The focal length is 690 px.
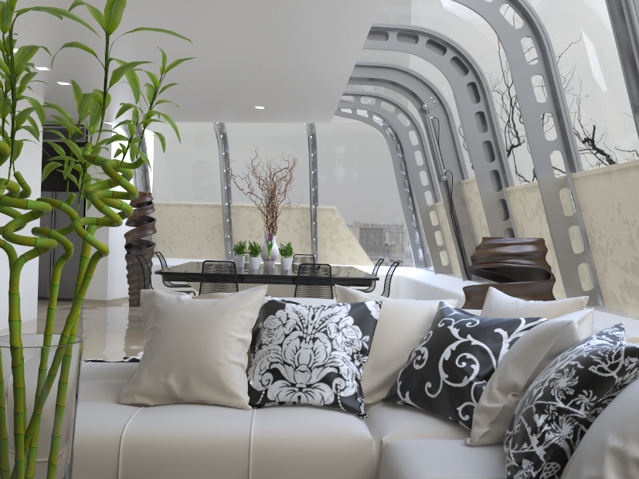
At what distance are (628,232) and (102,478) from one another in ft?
11.8

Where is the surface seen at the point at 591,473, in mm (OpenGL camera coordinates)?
(619, -532, -1535)

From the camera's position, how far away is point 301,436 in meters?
2.51

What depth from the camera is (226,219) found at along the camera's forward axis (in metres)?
12.0

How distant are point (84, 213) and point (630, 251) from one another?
29.6 feet

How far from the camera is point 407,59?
7.70 meters

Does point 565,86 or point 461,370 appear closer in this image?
point 461,370

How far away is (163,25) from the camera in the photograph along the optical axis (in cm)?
573

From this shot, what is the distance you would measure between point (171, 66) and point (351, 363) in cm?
175

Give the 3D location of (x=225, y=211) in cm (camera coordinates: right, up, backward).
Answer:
(-164, 49, -1200)

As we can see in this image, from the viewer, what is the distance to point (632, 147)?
4.30 metres

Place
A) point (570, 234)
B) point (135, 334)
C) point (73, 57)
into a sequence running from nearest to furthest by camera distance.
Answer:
1. point (570, 234)
2. point (73, 57)
3. point (135, 334)

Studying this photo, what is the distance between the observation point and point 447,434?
2556 millimetres

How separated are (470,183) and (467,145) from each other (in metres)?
1.03

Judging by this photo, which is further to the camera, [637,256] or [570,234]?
[570,234]

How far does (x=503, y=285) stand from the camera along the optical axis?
426 cm

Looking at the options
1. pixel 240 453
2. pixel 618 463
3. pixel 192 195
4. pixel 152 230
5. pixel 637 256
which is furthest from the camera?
pixel 192 195

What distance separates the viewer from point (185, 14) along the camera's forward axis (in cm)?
542

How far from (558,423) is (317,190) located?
10044mm

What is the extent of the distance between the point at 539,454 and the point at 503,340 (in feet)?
2.78

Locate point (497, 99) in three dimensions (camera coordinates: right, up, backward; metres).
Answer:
(1.69, 1.33, -6.44)

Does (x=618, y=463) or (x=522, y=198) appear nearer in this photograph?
(x=618, y=463)

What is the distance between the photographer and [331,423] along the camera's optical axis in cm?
259
